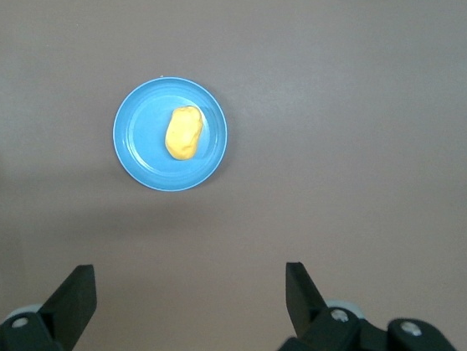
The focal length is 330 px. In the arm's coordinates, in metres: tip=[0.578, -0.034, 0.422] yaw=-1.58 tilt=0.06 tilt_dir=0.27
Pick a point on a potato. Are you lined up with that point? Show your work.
Potato: at (183, 132)
Spot straight below the gripper: (207, 171)
Offset right in the picture ≈ -0.040 m
Offset up in the picture ≈ 0.068 m
Picture right, in the arm's axes = (cos(yaw), sin(yaw)) = (cos(-1.58), sin(-1.58)) = (-0.009, -1.000)
Picture up, in the arm's axes = (-sin(yaw), cos(yaw)) = (1.000, -0.009)
Move = offset right × picture right + offset up × picture up = -0.040 × (-0.009, -1.000) + 0.068 × (1.000, -0.009) = (0.068, 0.039) m
New position = tip + move = (0.578, -0.034) + (0.068, 0.039) = (0.646, 0.005) m
Length of the move = √(0.068² + 0.039²) = 0.078 m
Lined up (within 0.02 m)? 0.078 ≥ 0.02, so no
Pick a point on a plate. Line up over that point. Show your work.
Plate: at (139, 137)
Spot straight below the gripper: (207, 171)
Offset right in the picture ≈ -0.122 m
Offset up in the picture ≈ 0.060 m
Picture right, in the arm's axes = (cos(yaw), sin(yaw)) = (cos(-1.58), sin(-1.58)) = (-0.009, -1.000)
Picture up, in the arm's axes = (-sin(yaw), cos(yaw)) = (1.000, -0.009)
Move = offset right × picture right + offset up × picture up = -0.122 × (-0.009, -1.000) + 0.060 × (1.000, -0.009) = (0.061, 0.121) m
New position = tip + move = (0.578, -0.034) + (0.061, 0.121) = (0.639, 0.087) m
Length of the move = √(0.061² + 0.121²) = 0.136 m
Lined up before moving (within 0.02 m)? 0.136 ≥ 0.02, so no
